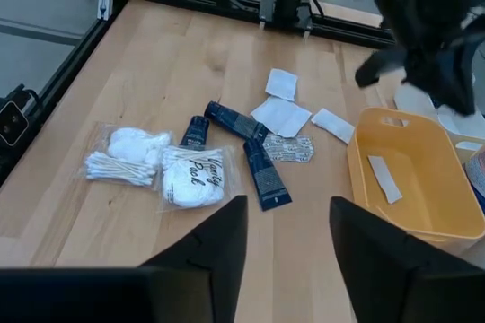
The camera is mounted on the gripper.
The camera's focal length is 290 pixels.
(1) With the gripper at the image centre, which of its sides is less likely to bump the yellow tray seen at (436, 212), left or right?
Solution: left
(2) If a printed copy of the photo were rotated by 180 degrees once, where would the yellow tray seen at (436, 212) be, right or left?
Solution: left
